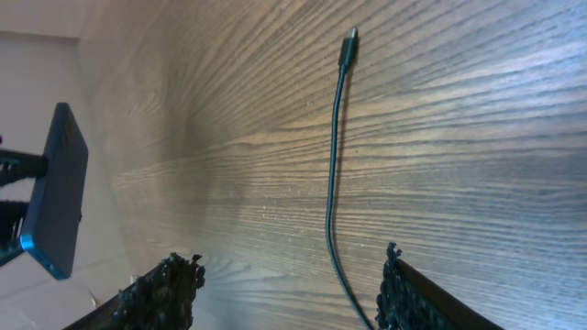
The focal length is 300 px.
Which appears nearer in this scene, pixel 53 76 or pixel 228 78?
pixel 228 78

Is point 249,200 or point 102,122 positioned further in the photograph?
point 102,122

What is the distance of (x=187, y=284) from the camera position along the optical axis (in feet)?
0.290

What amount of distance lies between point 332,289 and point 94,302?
0.792m

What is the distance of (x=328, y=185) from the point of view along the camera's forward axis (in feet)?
0.843

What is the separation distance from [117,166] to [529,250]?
0.838 metres

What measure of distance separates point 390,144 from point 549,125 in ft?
0.297

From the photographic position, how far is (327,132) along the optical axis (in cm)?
25.9

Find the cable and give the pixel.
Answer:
(331, 184)

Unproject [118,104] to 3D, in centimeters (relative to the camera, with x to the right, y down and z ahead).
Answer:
(-38.4, -13.1, 66.1)

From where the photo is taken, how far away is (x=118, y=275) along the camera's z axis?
0.839m

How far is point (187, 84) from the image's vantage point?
41.9 centimetres

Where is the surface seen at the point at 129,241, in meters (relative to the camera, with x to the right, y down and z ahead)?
(-0.453, 0.220, 0.832)

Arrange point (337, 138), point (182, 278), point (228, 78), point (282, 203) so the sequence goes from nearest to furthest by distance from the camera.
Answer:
point (182, 278) → point (337, 138) → point (282, 203) → point (228, 78)

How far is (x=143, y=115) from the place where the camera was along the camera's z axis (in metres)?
0.563

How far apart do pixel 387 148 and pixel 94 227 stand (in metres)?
0.882

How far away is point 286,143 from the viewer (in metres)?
0.298

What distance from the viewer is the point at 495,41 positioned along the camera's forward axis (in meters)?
0.163
